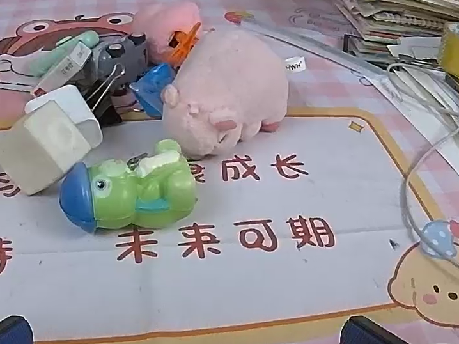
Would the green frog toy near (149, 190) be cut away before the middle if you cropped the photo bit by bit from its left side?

yes

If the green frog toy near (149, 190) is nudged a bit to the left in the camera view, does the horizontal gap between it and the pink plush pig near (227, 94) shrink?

no

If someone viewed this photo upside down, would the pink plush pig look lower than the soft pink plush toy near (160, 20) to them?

no

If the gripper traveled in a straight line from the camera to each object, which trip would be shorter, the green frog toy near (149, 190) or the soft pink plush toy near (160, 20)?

the green frog toy

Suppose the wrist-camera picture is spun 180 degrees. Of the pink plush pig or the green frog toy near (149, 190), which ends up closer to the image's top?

the green frog toy

